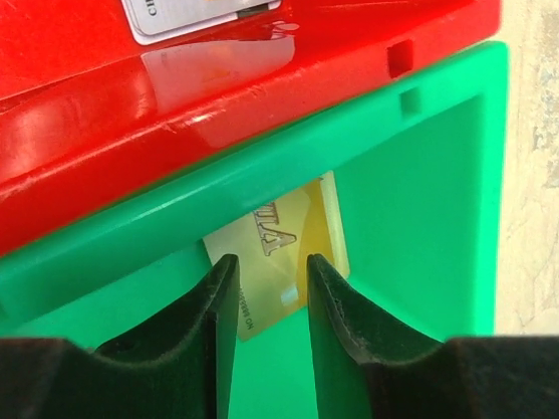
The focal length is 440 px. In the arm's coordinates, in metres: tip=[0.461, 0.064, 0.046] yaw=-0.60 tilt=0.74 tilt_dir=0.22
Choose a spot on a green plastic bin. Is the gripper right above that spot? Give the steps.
Green plastic bin: pixel (411, 239)
Where the gripper would land: (241, 238)
Offset right in the image ~ 0.048 m
Offset up in the image ~ 0.004 m
Image right, in the arm's axes = (cos(yaw), sin(yaw)) = (cos(-0.60), sin(-0.60)) = (0.825, -0.565)
Image up, in the arm's axes = (-sin(yaw), cos(yaw)) = (0.565, 0.825)
Move = offset right * image right + offset up * image up = 0.048 * (0.825, -0.565) + 0.004 * (0.565, 0.825) = (0.042, -0.024) m
Target = tip + move = (0.461, 0.064) + (0.042, -0.024) = (0.503, 0.040) m
Distance to move = sqrt(0.042**2 + (-0.024)**2) = 0.048 m
Lined up (within 0.02 m)? 0.048 >= 0.02, so no
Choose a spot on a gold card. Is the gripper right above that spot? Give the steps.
Gold card: pixel (291, 230)
Where the gripper would land: (241, 238)
Offset right in the image ~ 0.023 m
Offset up in the image ~ -0.002 m
Image right, in the arm's axes = (cos(yaw), sin(yaw)) = (cos(-0.60), sin(-0.60)) = (0.825, -0.565)
Image up, in the arm's axes = (-sin(yaw), cos(yaw)) = (0.565, 0.825)
Move = offset right * image right + offset up * image up = 0.023 * (0.825, -0.565) + (-0.002) * (0.565, 0.825) = (0.018, -0.015) m
Target = tip + move = (0.461, 0.064) + (0.018, -0.015) = (0.479, 0.049) m
Distance to move = sqrt(0.018**2 + (-0.015)**2) = 0.023 m
Lined up (within 0.02 m)? 0.023 >= 0.02, so no
